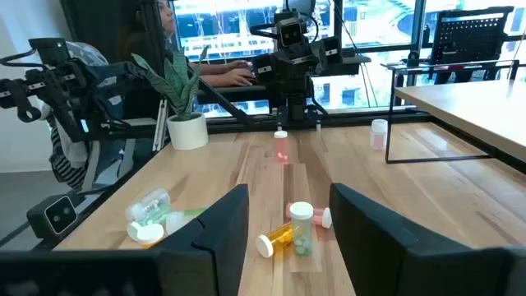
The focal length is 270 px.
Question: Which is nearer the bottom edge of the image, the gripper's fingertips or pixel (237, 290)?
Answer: Pixel (237, 290) is closer to the bottom edge than the gripper's fingertips.

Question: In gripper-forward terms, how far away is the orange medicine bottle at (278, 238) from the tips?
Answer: Close to 17.3 centimetres.

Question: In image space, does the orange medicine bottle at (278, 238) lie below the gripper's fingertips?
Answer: Yes.

